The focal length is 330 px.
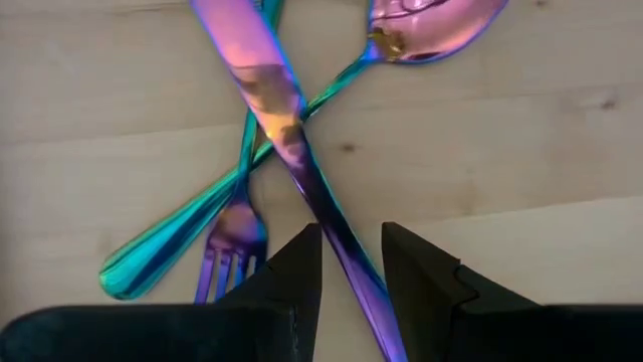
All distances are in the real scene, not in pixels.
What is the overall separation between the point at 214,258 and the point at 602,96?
171 mm

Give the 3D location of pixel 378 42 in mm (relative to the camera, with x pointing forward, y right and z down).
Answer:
(124, 21, -54)

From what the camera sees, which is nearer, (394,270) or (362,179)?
(394,270)

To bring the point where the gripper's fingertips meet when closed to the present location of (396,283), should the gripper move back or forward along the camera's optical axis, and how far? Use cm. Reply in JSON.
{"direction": "back", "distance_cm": 1.9}

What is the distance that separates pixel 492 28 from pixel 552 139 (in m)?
0.051

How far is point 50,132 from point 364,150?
0.389ft

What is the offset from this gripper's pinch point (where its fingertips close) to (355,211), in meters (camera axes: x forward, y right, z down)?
(0.020, 0.002, -0.008)

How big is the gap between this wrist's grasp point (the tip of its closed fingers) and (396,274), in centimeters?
2.2

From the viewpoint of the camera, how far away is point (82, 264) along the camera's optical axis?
0.124m

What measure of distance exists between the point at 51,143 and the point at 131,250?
5.0 centimetres

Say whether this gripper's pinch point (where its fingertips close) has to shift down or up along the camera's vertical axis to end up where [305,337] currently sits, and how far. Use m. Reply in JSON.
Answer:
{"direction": "down", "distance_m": 0.020}

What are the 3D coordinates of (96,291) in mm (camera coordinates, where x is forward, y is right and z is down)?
(125, -88, 42)

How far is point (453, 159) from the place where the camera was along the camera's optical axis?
0.131 metres

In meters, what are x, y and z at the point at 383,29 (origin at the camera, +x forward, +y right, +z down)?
(0.123, 0.022, -0.059)

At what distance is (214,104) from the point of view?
124mm

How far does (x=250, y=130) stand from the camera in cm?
12.3

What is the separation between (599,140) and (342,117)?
0.109 metres

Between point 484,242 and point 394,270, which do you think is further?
point 484,242

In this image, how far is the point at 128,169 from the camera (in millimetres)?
123

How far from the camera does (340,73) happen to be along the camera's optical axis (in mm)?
126

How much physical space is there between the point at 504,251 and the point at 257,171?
10.7cm

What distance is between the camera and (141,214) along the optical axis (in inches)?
4.89

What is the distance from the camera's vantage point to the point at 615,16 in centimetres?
13.2

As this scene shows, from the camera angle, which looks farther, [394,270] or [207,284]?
[207,284]

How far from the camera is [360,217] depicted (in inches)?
5.12
